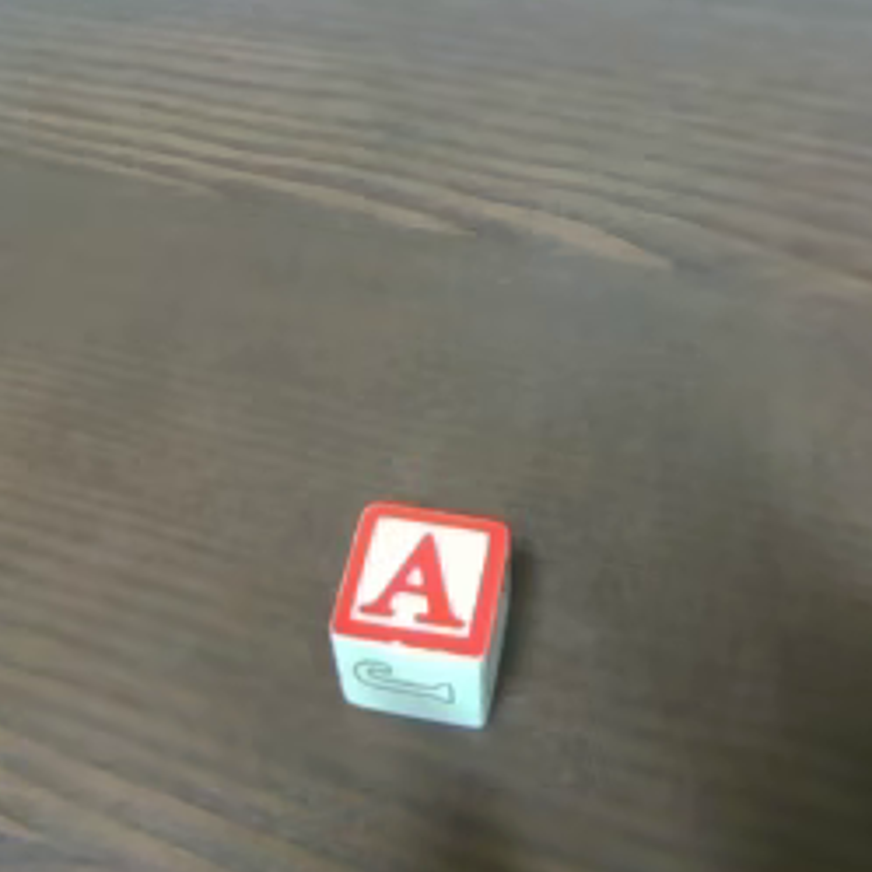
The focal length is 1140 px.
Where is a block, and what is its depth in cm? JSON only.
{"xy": [418, 628], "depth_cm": 21.2}
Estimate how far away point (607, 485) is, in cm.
27.0
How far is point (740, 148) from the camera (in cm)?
35.6
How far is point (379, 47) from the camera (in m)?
0.40
